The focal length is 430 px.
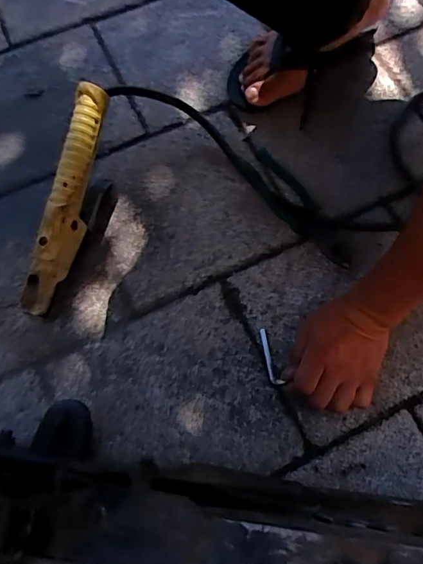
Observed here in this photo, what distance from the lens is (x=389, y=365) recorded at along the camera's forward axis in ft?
1.62

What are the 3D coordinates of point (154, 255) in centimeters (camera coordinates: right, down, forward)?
(-7.0, -2.9, 60.2)

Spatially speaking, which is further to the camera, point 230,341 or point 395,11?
point 395,11

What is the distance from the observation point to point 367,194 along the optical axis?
598 millimetres

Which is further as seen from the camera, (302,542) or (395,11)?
(395,11)

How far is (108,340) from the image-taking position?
563 mm

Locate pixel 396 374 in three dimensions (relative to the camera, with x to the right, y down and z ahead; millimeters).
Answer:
(227, 115, 488)

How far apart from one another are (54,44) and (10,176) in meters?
0.25

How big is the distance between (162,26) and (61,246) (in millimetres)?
432

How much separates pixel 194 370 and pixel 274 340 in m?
0.10

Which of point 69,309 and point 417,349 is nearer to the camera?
point 417,349

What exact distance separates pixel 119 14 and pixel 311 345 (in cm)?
64.5

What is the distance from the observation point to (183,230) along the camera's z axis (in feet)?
2.00

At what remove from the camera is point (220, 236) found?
0.60 m

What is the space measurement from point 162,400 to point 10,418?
0.581 feet

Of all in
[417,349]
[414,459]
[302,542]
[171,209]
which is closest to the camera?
[302,542]

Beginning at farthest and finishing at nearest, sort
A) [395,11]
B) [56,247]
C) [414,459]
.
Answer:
1. [395,11]
2. [56,247]
3. [414,459]

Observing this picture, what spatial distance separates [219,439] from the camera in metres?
0.49

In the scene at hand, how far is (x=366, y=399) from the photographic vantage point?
0.46 meters

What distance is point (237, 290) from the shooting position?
1.854 ft

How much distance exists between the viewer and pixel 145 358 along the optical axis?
0.55m

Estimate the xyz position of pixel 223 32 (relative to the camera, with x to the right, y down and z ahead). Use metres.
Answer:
(0.029, -0.392, 0.740)

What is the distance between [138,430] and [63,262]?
0.739 feet
